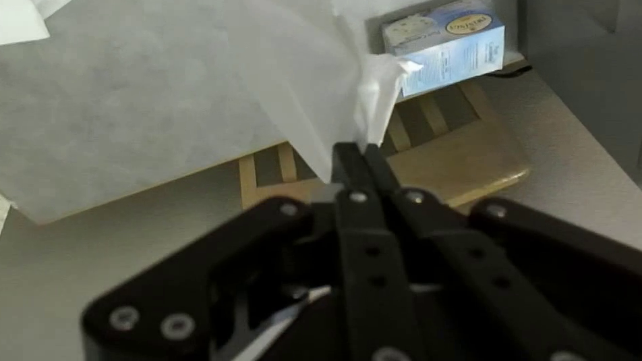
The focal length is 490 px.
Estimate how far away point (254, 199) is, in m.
0.789
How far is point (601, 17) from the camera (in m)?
0.486
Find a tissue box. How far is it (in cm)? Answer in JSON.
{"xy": [449, 38], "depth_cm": 59.8}
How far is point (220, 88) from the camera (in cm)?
71.7
